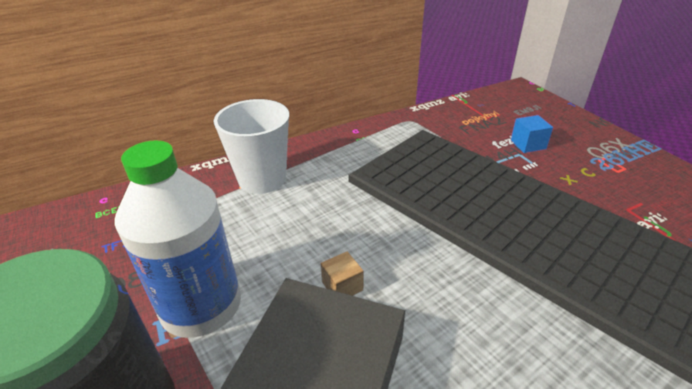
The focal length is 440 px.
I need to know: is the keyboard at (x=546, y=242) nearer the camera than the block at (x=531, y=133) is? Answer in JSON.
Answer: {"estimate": true}
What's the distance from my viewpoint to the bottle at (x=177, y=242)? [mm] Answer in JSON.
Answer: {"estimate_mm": 281}
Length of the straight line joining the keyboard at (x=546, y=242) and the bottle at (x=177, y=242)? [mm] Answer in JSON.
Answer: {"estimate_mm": 302}
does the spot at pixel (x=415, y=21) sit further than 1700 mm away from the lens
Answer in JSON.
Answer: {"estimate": false}
